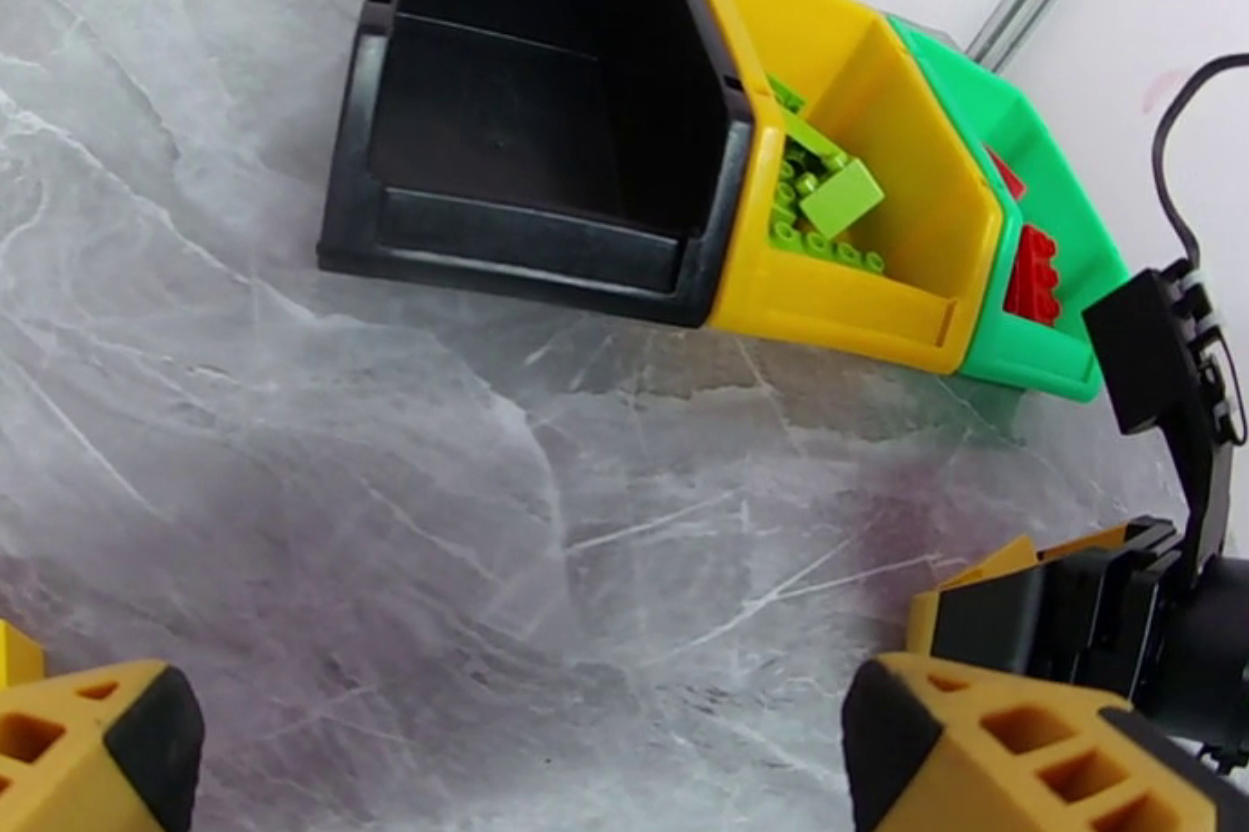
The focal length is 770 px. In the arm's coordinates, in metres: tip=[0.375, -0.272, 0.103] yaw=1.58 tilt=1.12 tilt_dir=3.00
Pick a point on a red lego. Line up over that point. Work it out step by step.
Red lego: at (1034, 274)
Where the gripper would land: (413, 751)
Error right in the picture ~ 0.280 m
Error up in the picture ~ 0.192 m
Picture right, in the arm's axes = (cos(yaw), sin(yaw)) = (cos(1.58), sin(1.58)) = (-0.009, 1.000)
Picture up, in the arm's axes = (-sin(yaw), cos(yaw)) = (-1.000, -0.009)
Move = error right * picture right + error up * picture up = 0.280 * (-0.009, 1.000) + 0.192 * (-1.000, -0.009) = (-0.195, 0.278) m
Target = tip + move = (0.375, -0.272) + (-0.195, 0.278) = (0.180, 0.006) m
Distance to move = sqrt((-0.195)**2 + 0.278**2) = 0.340 m
Lined up to begin with (within 0.02 m)? 0.340 >= 0.02, so no
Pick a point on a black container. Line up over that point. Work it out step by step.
Black container: at (544, 136)
Where the gripper would land: (413, 751)
Error right in the picture ~ 0.035 m
Error up in the picture ~ 0.226 m
Picture right, in the arm's axes = (cos(yaw), sin(yaw)) = (cos(1.58), sin(1.58)) = (-0.009, 1.000)
Picture up, in the arm's axes = (-sin(yaw), cos(yaw)) = (-1.000, -0.009)
Move = error right * picture right + error up * picture up = 0.035 * (-0.009, 1.000) + 0.226 * (-1.000, -0.009) = (-0.226, 0.033) m
Target = tip + move = (0.375, -0.272) + (-0.226, 0.033) = (0.149, -0.239) m
Distance to move = sqrt((-0.226)**2 + 0.033**2) = 0.228 m
Lined up to begin with (within 0.02 m)? 0.228 >= 0.02, so no
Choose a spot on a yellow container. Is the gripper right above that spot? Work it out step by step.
Yellow container: at (785, 26)
Where the gripper would land: (413, 751)
Error right in the picture ~ 0.141 m
Error up in the picture ~ 0.296 m
Picture right, in the arm's axes = (cos(yaw), sin(yaw)) = (cos(1.58), sin(1.58)) = (-0.009, 1.000)
Picture up, in the arm's axes = (-sin(yaw), cos(yaw)) = (-1.000, -0.009)
Move = error right * picture right + error up * picture up = 0.141 * (-0.009, 1.000) + 0.296 * (-1.000, -0.009) = (-0.297, 0.138) m
Target = tip + move = (0.375, -0.272) + (-0.297, 0.138) = (0.078, -0.134) m
Distance to move = sqrt((-0.297)**2 + 0.138**2) = 0.327 m
Lined up (within 0.02 m)? 0.327 >= 0.02, so no
